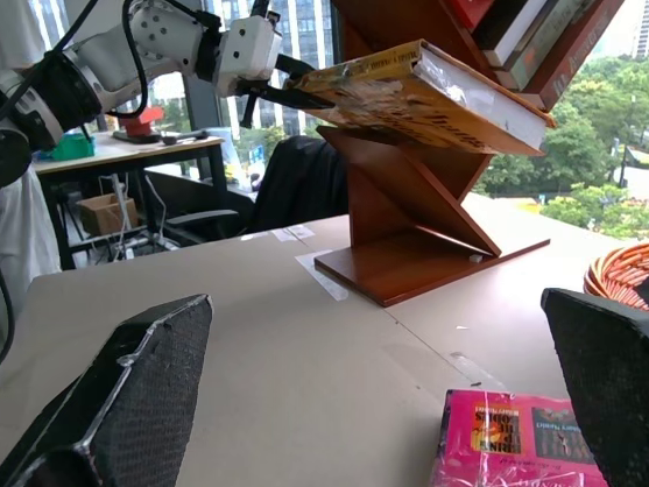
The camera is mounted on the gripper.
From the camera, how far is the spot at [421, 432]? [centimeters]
31.2
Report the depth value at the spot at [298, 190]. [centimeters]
109.4
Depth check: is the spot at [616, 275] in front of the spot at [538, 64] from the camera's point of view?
Yes
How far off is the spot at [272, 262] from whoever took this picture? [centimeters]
64.0
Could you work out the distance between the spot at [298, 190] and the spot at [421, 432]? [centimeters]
83.3
